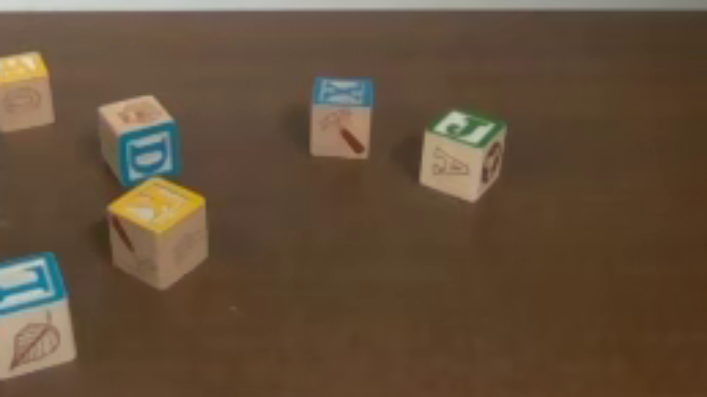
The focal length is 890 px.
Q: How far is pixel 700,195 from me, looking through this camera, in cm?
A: Depth: 45.0 cm.
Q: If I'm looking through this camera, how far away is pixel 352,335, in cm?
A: The depth is 35.7 cm.
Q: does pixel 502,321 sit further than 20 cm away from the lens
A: Yes.
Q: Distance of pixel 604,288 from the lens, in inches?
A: I'd estimate 15.3 in.
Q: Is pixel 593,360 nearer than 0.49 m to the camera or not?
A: Yes.
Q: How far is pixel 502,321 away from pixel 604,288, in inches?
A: ~2.0 in
